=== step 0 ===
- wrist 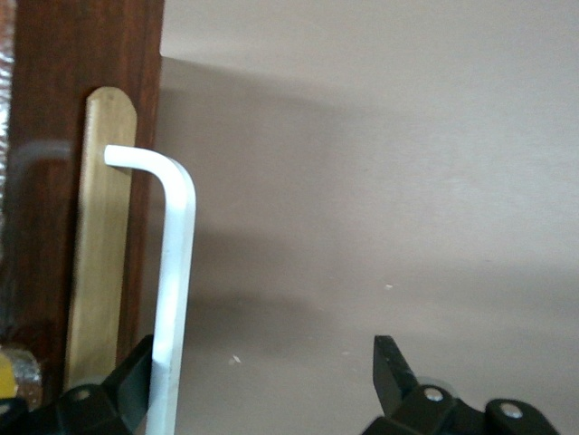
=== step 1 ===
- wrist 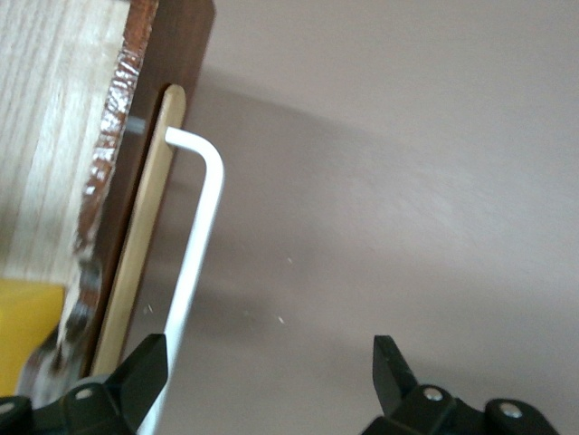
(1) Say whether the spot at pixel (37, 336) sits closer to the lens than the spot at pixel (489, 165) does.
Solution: Yes.
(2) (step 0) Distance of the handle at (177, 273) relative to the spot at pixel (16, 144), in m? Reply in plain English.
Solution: It comes to 0.061 meters.
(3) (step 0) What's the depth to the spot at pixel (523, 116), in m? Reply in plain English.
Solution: Somewhere near 0.256 meters.
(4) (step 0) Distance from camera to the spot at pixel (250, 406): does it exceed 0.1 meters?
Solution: Yes.
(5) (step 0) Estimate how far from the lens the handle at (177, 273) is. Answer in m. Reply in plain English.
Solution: I'd say 0.124 meters.
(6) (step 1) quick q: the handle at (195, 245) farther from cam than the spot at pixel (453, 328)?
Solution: No.
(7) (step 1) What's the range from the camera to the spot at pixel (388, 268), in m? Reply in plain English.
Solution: About 0.319 meters from the camera.
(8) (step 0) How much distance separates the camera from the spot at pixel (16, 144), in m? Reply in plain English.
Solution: 0.103 meters from the camera.
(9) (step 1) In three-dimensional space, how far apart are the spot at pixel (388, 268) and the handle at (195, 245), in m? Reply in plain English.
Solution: Estimated: 0.208 meters.
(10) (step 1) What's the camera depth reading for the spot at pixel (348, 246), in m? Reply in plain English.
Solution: It's roughly 0.318 meters from the lens.
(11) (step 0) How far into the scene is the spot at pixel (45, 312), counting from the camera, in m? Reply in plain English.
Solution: About 0.118 meters.
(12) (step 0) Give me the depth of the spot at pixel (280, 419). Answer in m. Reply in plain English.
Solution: Depth: 0.281 meters.
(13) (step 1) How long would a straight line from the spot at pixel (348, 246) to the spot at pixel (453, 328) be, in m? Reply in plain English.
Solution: roughly 0.124 meters
